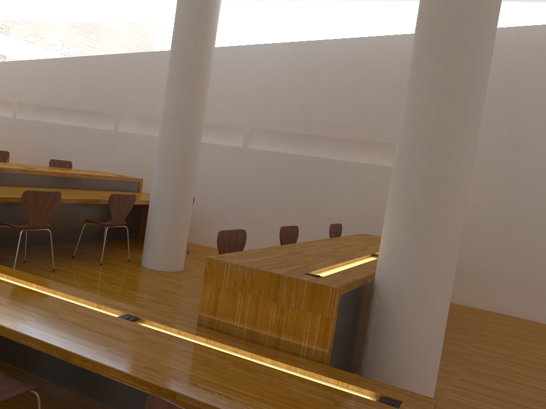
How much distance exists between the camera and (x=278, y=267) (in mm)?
2857

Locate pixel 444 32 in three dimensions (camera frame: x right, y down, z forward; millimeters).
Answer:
(893, -898, 2778)

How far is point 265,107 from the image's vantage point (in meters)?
6.80

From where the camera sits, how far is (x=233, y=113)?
700 centimetres

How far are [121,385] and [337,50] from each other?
473 centimetres

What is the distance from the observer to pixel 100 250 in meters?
5.76

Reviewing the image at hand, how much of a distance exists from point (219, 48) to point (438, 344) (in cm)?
532

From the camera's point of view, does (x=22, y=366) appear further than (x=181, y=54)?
No

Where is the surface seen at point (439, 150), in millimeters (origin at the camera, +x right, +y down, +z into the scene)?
(871, -284, 2789)

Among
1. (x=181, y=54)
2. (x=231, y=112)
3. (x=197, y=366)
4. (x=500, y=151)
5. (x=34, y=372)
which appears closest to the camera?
(x=197, y=366)

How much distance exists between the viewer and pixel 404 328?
2.85 meters

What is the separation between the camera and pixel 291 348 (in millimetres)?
2664

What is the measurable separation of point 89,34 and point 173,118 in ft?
13.4

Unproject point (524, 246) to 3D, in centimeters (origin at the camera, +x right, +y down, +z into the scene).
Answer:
(261, 44, 553)

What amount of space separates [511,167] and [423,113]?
3245 millimetres

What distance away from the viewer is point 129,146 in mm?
7729

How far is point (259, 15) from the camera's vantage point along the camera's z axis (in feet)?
22.9

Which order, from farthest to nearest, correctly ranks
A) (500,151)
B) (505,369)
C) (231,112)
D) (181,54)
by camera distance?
(231,112) > (500,151) > (181,54) > (505,369)

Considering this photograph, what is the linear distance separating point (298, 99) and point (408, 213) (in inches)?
158

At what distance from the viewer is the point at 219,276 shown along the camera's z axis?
9.33ft

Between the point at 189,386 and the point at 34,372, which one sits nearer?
the point at 189,386

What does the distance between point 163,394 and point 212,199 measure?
5.16 metres

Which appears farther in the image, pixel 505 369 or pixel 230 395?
pixel 505 369
